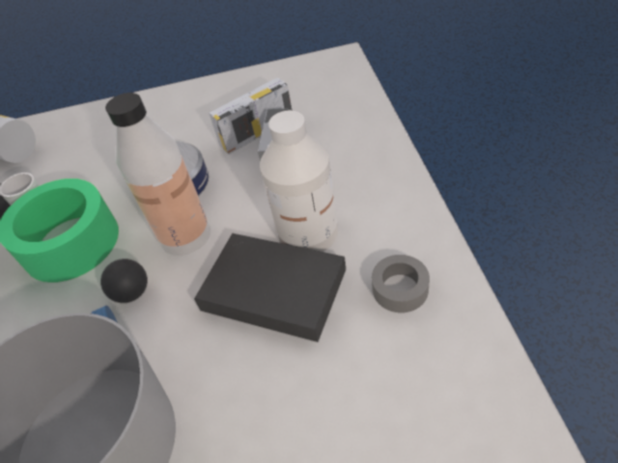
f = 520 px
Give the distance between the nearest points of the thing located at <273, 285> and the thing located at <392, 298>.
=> Approximately 3 cm.
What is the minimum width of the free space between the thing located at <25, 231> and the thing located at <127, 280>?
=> Approximately 4 cm.
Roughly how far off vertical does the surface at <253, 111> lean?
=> Approximately 0°.
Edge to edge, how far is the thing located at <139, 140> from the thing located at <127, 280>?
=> Approximately 3 cm.
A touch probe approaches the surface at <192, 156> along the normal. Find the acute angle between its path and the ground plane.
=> Approximately 88°.
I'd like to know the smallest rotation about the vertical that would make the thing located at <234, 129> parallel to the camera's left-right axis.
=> Approximately 37°.
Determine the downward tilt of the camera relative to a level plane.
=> Approximately 49°.
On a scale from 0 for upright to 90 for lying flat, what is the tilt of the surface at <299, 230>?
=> Approximately 0°.
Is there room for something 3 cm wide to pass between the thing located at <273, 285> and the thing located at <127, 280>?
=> Yes.
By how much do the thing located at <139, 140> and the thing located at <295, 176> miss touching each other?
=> Approximately 7 cm.
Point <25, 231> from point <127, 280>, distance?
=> Approximately 16 cm.
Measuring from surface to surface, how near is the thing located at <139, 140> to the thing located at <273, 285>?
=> Approximately 3 cm.
